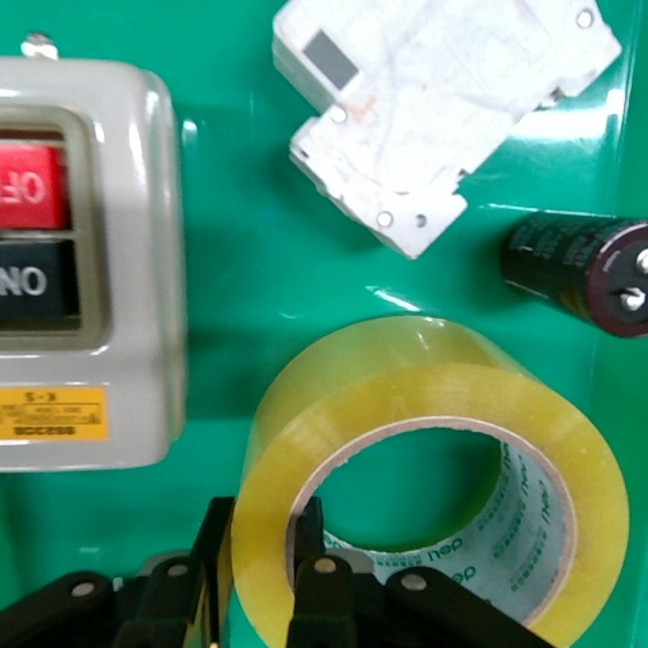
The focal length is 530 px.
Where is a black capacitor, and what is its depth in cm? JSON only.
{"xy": [598, 277], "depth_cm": 12.8}
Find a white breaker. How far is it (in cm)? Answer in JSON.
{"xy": [443, 110], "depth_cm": 13.0}
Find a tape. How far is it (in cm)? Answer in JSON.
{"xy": [402, 366], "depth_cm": 12.8}
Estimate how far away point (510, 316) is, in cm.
18.1
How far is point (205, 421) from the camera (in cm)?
18.5
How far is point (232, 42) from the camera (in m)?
0.153
